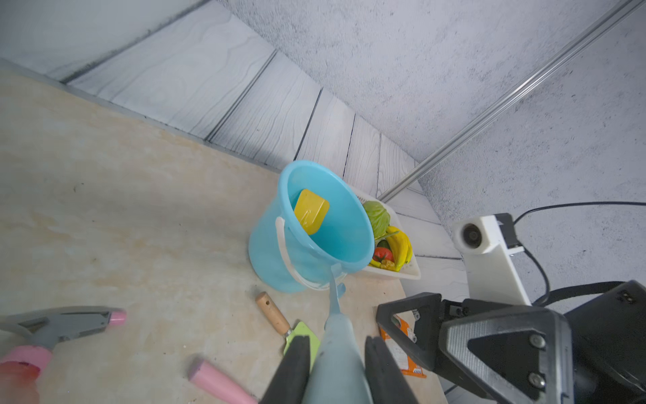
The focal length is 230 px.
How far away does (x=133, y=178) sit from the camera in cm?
37.1

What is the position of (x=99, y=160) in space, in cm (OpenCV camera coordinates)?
(-36.0, -7.7, 35.0)

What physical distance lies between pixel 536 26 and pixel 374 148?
0.49 meters

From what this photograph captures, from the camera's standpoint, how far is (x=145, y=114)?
441mm

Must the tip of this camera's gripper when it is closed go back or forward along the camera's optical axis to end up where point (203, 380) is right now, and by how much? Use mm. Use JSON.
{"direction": "forward", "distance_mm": 198}

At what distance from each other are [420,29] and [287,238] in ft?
1.82

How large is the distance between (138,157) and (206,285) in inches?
9.57

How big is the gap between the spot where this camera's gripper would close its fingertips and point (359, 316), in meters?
0.53

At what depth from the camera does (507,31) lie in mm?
575

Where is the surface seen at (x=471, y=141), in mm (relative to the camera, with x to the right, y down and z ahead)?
(493, -238, 789)

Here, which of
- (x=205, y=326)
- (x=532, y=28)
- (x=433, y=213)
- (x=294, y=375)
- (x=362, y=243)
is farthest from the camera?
(x=433, y=213)

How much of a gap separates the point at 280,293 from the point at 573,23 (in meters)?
0.97

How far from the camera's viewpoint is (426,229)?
2.777 ft

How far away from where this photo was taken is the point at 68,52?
13.46 inches

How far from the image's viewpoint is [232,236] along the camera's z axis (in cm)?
44.4

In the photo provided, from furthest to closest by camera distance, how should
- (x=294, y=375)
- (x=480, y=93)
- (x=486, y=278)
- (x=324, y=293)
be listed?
(x=480, y=93)
(x=324, y=293)
(x=486, y=278)
(x=294, y=375)

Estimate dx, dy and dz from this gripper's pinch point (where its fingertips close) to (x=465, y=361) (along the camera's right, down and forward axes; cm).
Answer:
(7.5, 2.7, 3.1)

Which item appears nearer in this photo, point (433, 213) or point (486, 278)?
point (486, 278)

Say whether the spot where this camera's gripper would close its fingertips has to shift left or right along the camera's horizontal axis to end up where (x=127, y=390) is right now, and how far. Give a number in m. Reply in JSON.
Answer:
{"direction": "left", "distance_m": 0.232}

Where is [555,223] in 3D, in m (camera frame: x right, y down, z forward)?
(0.598, 0.021, 0.601)

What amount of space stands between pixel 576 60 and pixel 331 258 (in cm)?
88.6

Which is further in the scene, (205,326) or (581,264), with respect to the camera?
(581,264)

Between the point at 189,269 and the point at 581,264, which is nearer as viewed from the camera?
the point at 189,269

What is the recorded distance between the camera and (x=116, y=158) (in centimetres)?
36.9

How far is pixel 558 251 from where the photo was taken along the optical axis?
58.6 cm

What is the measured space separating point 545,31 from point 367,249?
2.424ft

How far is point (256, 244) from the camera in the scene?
396 millimetres
